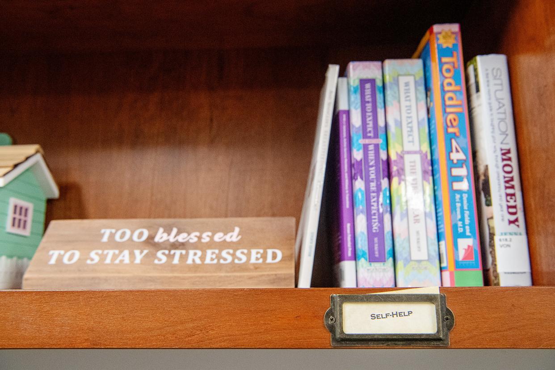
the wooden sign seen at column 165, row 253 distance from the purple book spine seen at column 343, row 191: 17.1 centimeters
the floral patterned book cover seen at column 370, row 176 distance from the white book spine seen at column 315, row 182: 5.2 centimeters
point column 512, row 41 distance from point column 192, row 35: 33.6 centimeters
